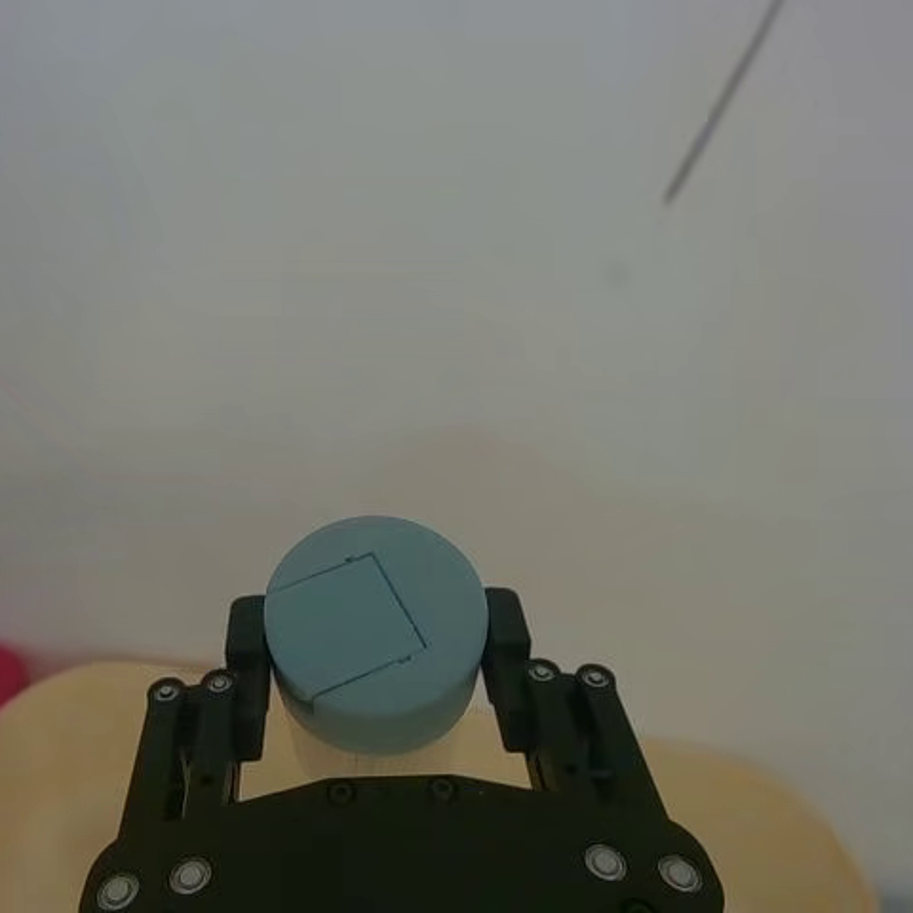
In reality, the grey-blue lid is 5 cm wide.
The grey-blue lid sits 16 cm from the camera.
